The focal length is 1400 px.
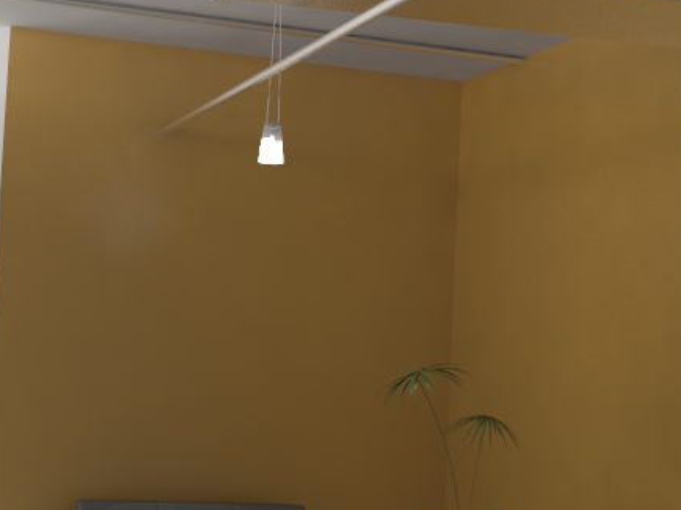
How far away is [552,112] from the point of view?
11153 millimetres

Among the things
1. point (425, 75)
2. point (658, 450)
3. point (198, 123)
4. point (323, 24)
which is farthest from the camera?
point (425, 75)

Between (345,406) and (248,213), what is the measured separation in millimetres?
1848

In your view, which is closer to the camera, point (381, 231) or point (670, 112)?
point (670, 112)

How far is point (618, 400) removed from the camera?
10.0m

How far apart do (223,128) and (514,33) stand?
8.36 ft

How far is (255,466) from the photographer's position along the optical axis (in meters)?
11.7

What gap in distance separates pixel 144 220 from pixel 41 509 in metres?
2.48

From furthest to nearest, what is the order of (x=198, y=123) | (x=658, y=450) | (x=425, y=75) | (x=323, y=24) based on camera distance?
(x=425, y=75), (x=198, y=123), (x=323, y=24), (x=658, y=450)

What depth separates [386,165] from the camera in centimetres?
1231

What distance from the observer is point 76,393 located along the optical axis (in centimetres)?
1115

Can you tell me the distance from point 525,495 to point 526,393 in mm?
787

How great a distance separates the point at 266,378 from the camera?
38.6 ft

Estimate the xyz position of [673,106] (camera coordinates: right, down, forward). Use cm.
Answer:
(223, -100, 968)

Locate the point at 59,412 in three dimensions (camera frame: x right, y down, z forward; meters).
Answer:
(-2.25, 1.27, 11.09)

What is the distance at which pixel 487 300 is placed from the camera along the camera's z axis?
11.9 meters

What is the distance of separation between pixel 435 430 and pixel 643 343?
2982 mm

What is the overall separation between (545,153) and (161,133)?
311cm

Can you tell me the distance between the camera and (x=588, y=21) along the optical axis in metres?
8.73

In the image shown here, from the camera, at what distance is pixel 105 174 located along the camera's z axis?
37.2ft

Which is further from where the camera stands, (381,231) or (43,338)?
(381,231)

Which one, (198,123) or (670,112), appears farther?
(198,123)

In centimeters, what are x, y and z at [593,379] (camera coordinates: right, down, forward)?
(182, 90, 1033)
